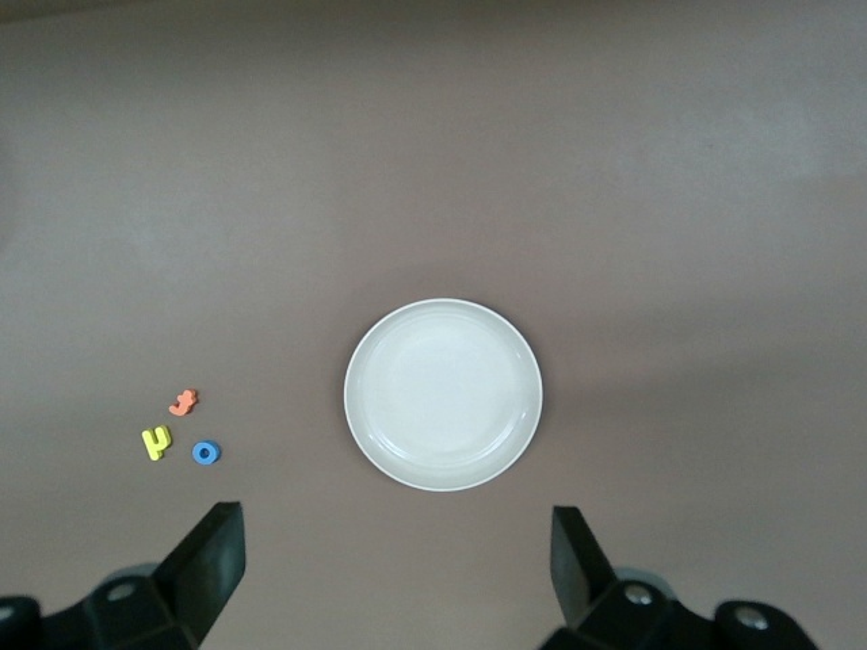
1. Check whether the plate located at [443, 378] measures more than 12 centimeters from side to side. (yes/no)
yes
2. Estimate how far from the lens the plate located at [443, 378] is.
approximately 54.0 centimeters
